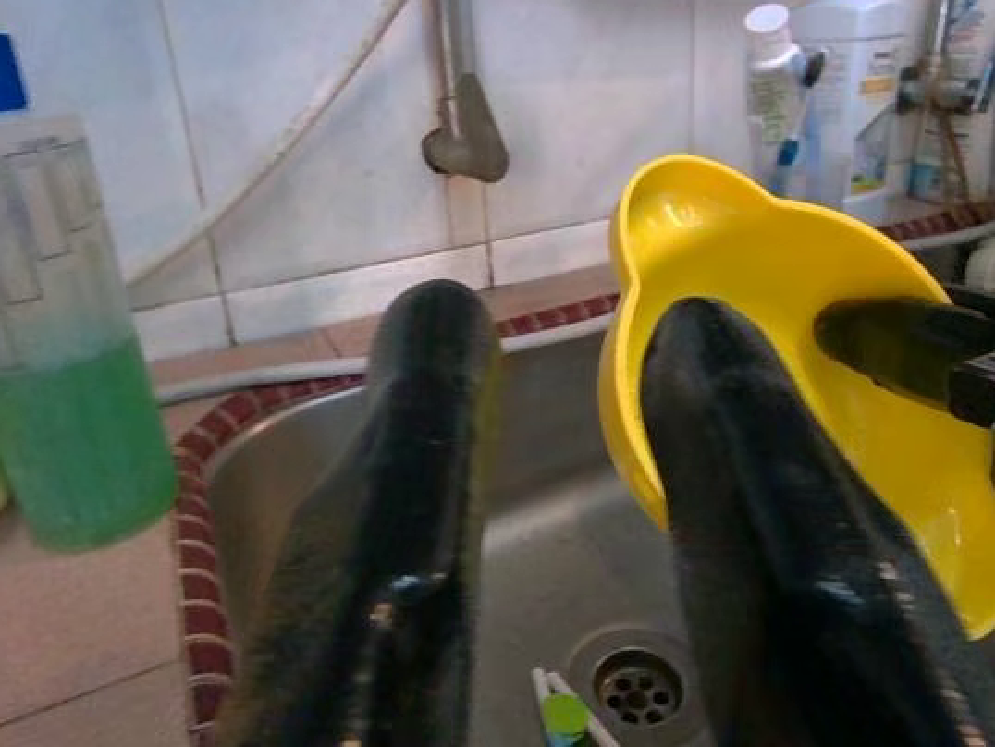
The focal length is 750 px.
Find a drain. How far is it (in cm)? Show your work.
Location: (640, 686)
Opposite edges: (594, 687), (681, 687)
Size in pixels = 681 - 594 = 87 px
Real size ≈ 4.9 cm
Distance from the camera = focal length × real size / size in pixels = 750 × 4.9 / 87 = 42.2 cm
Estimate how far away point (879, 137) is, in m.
0.61
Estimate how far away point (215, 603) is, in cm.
28.0
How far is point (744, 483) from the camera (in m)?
0.07
